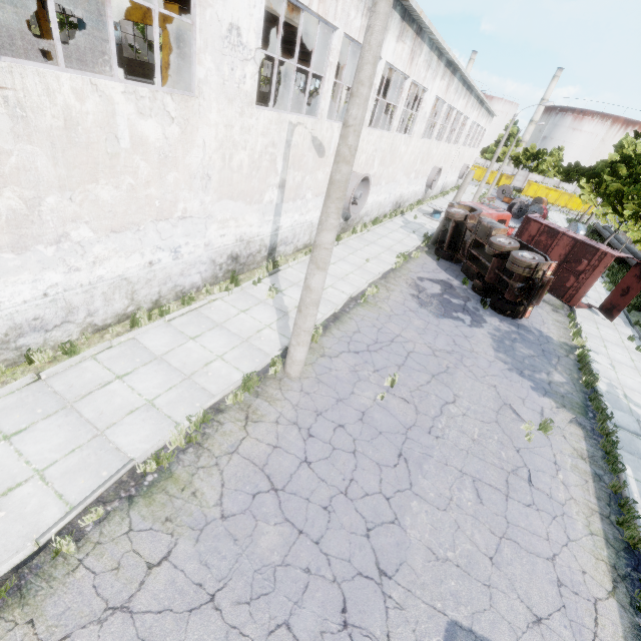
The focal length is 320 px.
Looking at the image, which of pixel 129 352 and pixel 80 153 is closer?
pixel 80 153

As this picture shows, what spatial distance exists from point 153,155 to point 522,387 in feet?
40.1

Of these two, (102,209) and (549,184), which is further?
(549,184)

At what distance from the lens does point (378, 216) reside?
2288 centimetres

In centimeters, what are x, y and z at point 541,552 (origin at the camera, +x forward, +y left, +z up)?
(609, -420, -441)

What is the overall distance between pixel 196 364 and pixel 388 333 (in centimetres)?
631

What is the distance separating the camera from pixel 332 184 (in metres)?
5.80

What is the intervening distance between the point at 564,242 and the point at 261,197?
1670 cm

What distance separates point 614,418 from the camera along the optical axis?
10.0 metres

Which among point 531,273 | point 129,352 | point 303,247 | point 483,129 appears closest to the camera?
point 129,352

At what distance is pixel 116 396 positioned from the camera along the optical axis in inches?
266

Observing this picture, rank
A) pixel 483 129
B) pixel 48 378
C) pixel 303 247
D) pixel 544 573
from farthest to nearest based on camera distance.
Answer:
pixel 483 129, pixel 303 247, pixel 48 378, pixel 544 573

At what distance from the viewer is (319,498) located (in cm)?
598

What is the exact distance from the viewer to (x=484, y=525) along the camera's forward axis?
6270 mm

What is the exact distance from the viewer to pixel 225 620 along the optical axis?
436 cm

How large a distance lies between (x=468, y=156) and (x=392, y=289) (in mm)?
40774

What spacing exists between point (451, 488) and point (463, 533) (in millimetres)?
864

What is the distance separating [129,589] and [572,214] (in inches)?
2732

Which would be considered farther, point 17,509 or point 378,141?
point 378,141

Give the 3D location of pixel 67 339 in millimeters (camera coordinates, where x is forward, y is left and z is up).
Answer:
(7516, 5930, -434)

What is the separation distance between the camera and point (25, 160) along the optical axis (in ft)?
17.9

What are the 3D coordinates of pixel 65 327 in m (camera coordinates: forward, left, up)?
(7.34, 5.84, -0.15)

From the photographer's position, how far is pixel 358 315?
38.1 ft
